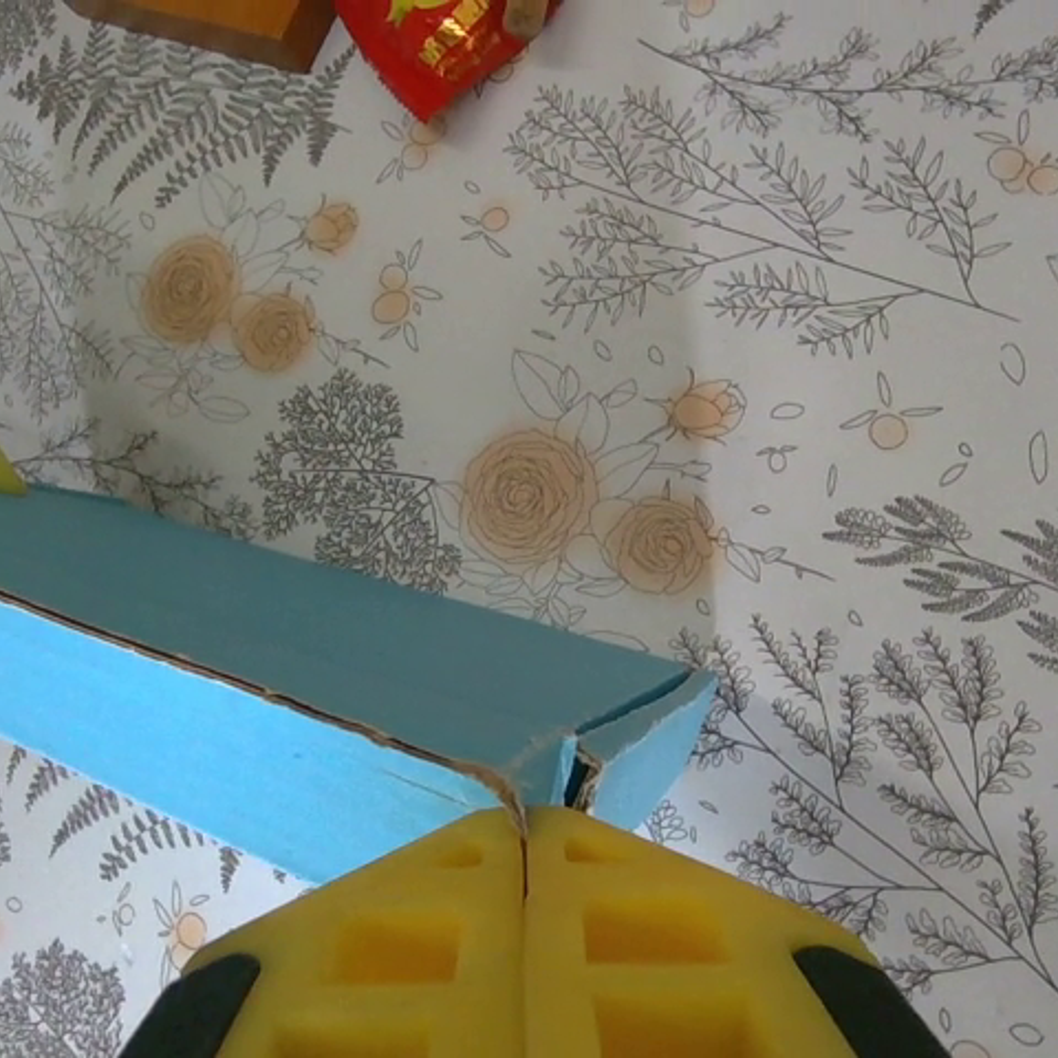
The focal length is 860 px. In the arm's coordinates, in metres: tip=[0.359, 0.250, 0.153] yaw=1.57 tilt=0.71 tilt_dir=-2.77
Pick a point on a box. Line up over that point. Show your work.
Box: at (318, 715)
Going straight down, the gripper lands at: (680, 773)
Error right in the picture ≈ -0.024 m
Error up in the picture ≈ 0.016 m
Picture right, in the arm's axes = (cos(yaw), sin(yaw)) = (cos(1.57), sin(1.57)) = (0.001, 1.000)
Picture up, in the arm's axes = (-sin(yaw), cos(yaw)) = (-1.000, 0.001)
Move = error right × picture right + error up × picture up = -0.024 × (0.001, 1.000) + 0.016 × (-1.000, 0.001) = (-0.016, -0.024) m
Target = tip + move = (0.359, 0.250) + (-0.016, -0.024) = (0.343, 0.226) m
Length of the move = √((-0.016)² + (-0.024)²) = 0.029 m
Lined up to begin with (within 0.02 m)? 0.029 ≥ 0.02, so no
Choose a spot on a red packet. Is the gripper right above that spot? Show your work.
Red packet: at (430, 49)
Going straight down, the gripper lands at: (680, 773)
Error right in the picture ≈ -0.059 m
Error up in the picture ≈ 0.215 m
Picture right, in the arm's axes = (cos(yaw), sin(yaw)) = (cos(1.57), sin(1.57)) = (0.001, 1.000)
Picture up, in the arm's axes = (-sin(yaw), cos(yaw)) = (-1.000, 0.001)
Move = error right × picture right + error up × picture up = -0.059 × (0.001, 1.000) + 0.215 × (-1.000, 0.001) = (-0.215, -0.059) m
Target = tip + move = (0.359, 0.250) + (-0.215, -0.059) = (0.144, 0.191) m
Length of the move = √((-0.215)² + (-0.059)²) = 0.223 m
Lined up (within 0.02 m)? 0.223 ≥ 0.02, so no
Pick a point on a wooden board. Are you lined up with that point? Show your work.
Wooden board: at (278, 34)
Going straight down, the gripper lands at: (680, 773)
Error right in the picture ≈ -0.114 m
Error up in the picture ≈ 0.238 m
Picture right, in the arm's axes = (cos(yaw), sin(yaw)) = (cos(1.57), sin(1.57)) = (0.001, 1.000)
Picture up, in the arm's axes = (-sin(yaw), cos(yaw)) = (-1.000, 0.001)
Move = error right × picture right + error up × picture up = -0.114 × (0.001, 1.000) + 0.238 × (-1.000, 0.001) = (-0.238, -0.114) m
Target = tip + move = (0.359, 0.250) + (-0.238, -0.114) = (0.121, 0.136) m
Length of the move = √((-0.238)² + (-0.114)²) = 0.264 m
Lined up (within 0.02 m)? 0.264 ≥ 0.02, so no
